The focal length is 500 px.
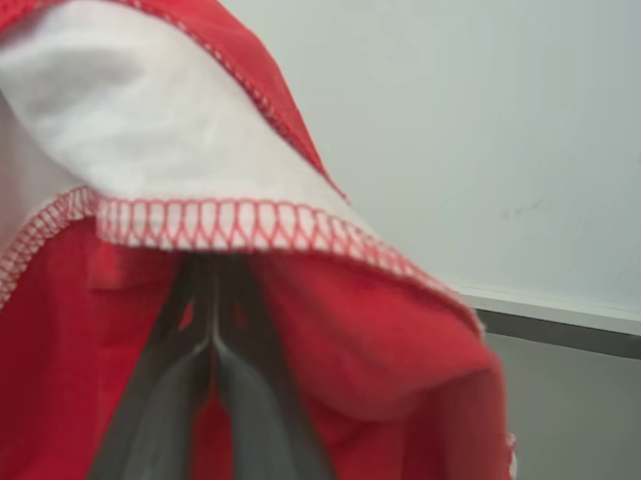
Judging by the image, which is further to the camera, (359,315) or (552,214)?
(552,214)

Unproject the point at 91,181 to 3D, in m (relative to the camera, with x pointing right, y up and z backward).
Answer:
(-0.039, 0.010, -0.079)

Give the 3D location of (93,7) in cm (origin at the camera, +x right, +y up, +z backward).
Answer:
(-3.8, 3.9, -7.7)

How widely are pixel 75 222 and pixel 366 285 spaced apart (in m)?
0.063

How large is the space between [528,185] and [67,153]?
589 mm

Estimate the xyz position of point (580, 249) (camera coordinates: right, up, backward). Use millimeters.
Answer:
(297, -11, -619)

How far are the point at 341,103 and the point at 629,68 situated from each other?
28.4 centimetres

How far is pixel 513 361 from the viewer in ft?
2.240

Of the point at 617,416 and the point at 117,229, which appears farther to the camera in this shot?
the point at 617,416

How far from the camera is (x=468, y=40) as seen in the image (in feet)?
1.749

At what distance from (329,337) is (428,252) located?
620 mm

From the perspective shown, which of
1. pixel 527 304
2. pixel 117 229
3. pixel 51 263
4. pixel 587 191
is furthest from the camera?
pixel 527 304

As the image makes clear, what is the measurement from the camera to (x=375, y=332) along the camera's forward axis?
3.50 inches

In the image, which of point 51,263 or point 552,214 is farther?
point 552,214

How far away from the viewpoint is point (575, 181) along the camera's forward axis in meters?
0.576

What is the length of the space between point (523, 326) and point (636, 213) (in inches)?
7.98

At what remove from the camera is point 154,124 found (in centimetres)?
7.7

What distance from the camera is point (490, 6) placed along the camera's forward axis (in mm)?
510

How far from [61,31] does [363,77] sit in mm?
546

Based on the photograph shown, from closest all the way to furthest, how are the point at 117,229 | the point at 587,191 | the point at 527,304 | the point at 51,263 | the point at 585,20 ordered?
the point at 117,229, the point at 51,263, the point at 585,20, the point at 587,191, the point at 527,304

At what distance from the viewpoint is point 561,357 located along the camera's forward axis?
2.253 feet

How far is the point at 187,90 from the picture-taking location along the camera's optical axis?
0.260 feet

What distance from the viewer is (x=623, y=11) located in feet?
1.565
